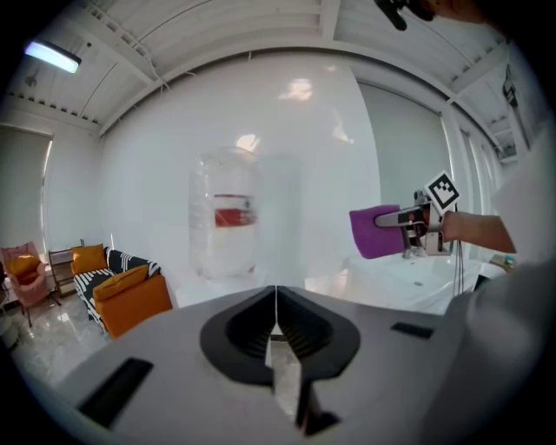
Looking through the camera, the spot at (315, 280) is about 85.1 centimetres away.
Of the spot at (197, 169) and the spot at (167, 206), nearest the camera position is the spot at (197, 169).
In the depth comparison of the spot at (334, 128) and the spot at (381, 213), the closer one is the spot at (381, 213).
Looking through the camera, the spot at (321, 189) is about 81.8 centimetres away.
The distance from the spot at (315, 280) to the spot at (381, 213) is 73.7 centimetres.
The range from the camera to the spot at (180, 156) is 91.3 centimetres.
